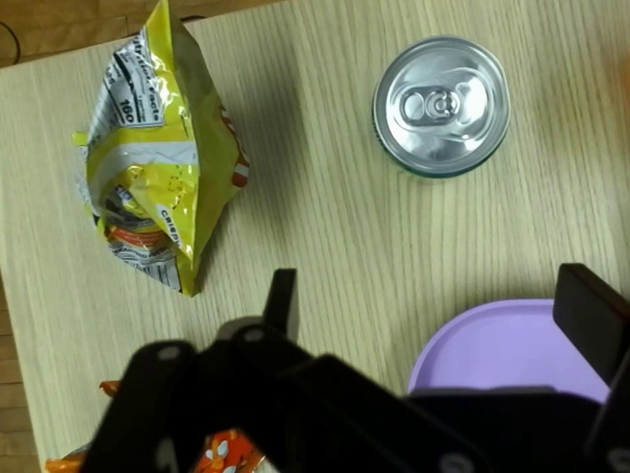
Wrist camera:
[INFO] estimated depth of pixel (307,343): 31.2 cm.
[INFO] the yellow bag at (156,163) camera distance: 24.6 cm.
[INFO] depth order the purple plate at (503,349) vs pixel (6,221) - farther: Pixel (6,221).
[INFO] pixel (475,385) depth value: 29.5 cm.
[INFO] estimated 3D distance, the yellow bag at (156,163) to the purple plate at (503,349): 22.6 cm.
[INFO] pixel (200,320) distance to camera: 32.3 cm.
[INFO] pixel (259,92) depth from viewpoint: 30.9 cm.
